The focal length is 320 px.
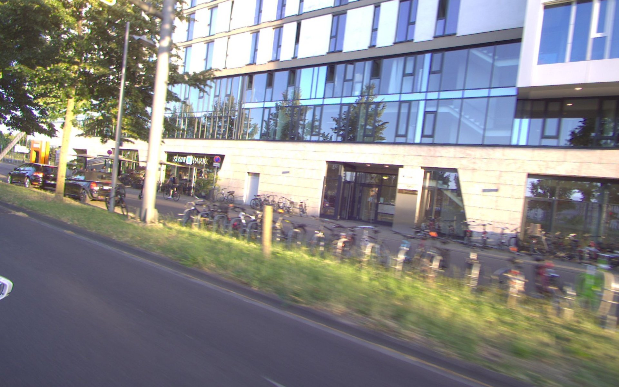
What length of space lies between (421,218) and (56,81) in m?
17.6

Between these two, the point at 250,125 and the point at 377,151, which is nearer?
the point at 377,151

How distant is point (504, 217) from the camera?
15483 mm

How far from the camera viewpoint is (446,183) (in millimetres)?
17123

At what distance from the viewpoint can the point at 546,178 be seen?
15.1 metres

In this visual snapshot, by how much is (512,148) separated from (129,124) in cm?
1740

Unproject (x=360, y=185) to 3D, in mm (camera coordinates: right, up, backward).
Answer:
(3471, 1125, -22128)

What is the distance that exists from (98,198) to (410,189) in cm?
1522

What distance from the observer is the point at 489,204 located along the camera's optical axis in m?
15.8

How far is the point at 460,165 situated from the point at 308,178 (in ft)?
30.8

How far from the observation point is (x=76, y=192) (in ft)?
53.5

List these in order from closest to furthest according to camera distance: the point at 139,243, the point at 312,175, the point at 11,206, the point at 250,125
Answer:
the point at 139,243, the point at 11,206, the point at 312,175, the point at 250,125

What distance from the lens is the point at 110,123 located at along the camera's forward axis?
39.9 feet

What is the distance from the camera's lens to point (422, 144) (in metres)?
17.9

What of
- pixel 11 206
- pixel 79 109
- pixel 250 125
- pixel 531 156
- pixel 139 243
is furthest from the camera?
pixel 250 125

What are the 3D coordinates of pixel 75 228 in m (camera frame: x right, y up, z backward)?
(-5.95, -0.65, -8.03)

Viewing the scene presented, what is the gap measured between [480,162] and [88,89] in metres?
18.1

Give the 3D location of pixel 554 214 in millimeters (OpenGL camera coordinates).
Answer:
(11346, -540, -14847)

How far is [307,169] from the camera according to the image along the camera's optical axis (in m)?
21.6

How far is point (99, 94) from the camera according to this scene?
1273 centimetres

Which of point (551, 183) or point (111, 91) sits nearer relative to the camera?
point (111, 91)

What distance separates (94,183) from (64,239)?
27.0ft

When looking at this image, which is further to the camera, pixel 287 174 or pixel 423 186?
pixel 287 174
